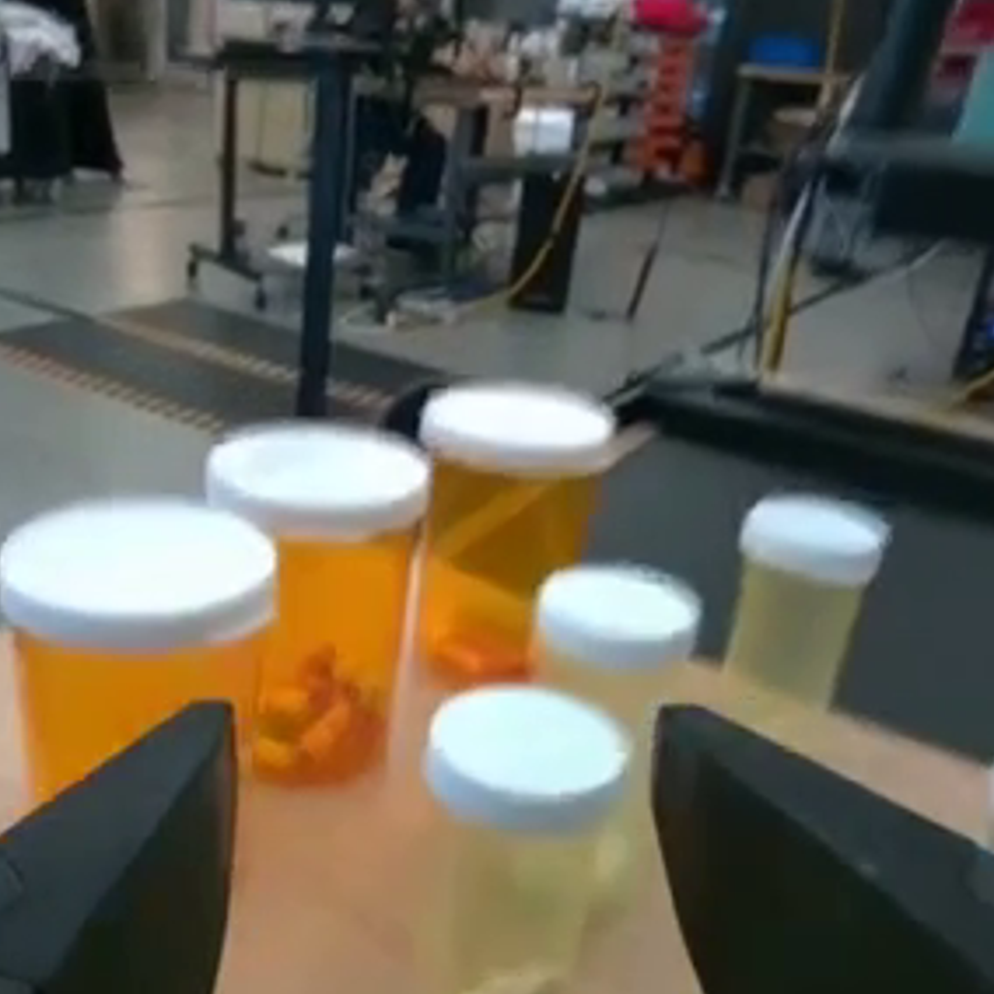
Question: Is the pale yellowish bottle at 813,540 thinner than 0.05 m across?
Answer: Yes.

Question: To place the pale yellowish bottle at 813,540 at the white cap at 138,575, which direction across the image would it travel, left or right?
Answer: left

